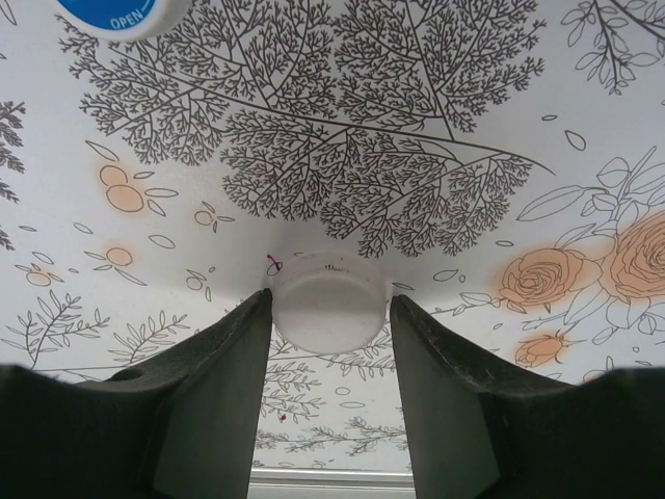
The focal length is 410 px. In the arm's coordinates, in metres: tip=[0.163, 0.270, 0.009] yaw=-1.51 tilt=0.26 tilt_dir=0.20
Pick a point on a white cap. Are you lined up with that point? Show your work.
White cap: pixel (331, 304)
Where the gripper would land: (329, 300)
Offset right in the picture: about 0.001 m
Offset up in the picture: about 0.006 m
Picture right, in the arm's axes = (cos(yaw), sin(yaw)) = (cos(-1.51), sin(-1.51)) = (0.061, -0.998)
Picture up, in the arm's axes = (-sin(yaw), cos(yaw)) = (0.998, 0.061)
Move = offset right * picture right + offset up * picture up = 0.001 * (0.061, -0.998) + 0.006 * (0.998, 0.061) = (0.006, -0.001) m
New position = tip + move = (0.163, 0.270) + (0.006, -0.001) = (0.169, 0.269) m
Distance to move = sqrt(0.006^2 + (-0.001)^2) = 0.006 m
Lined up (within 0.02 m)? 0.006 < 0.02, so yes
